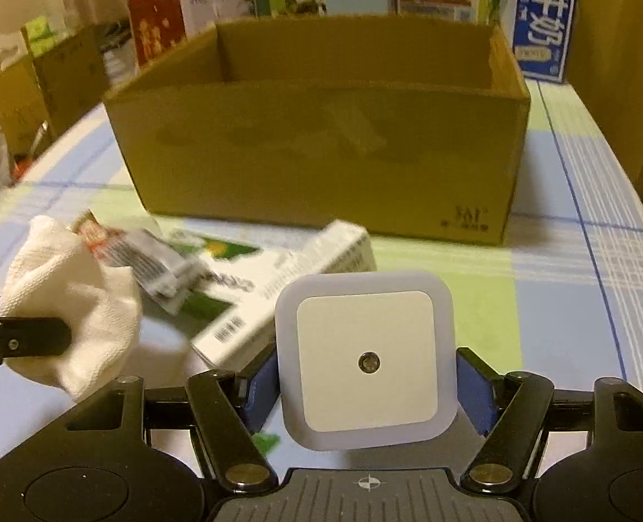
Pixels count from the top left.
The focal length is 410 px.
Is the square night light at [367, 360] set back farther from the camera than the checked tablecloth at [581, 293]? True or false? false
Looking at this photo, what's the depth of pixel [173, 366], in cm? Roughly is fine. about 26 centimeters
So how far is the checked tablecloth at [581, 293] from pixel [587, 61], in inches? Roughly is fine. about 23 inches
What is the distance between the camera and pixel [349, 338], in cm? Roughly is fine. about 12 centimeters
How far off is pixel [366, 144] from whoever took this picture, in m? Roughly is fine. about 0.27 meters
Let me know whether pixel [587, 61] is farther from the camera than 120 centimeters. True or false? false
